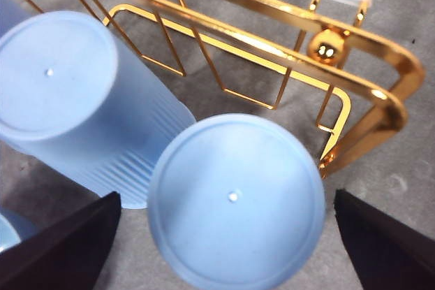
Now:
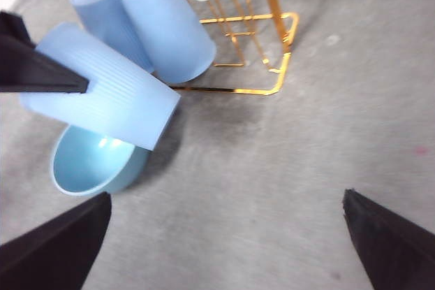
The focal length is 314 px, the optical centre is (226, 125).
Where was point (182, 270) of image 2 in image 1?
out of view
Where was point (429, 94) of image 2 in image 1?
out of view
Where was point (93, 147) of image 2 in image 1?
out of view
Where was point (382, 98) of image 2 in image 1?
out of view
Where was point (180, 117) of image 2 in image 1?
[122, 223]
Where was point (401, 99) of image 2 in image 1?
out of view
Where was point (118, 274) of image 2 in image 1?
out of view
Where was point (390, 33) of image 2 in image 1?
out of view
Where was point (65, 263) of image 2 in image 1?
on the gripper
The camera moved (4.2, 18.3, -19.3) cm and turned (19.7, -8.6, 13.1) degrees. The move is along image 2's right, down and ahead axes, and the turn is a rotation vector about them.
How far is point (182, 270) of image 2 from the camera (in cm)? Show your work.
Match in image 1: out of view, so can't triangulate
Depth by eye ≈ 31.1 cm
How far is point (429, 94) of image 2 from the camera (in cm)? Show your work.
Match in image 1: out of view, so can't triangulate
Depth by eye ≈ 30.3 cm
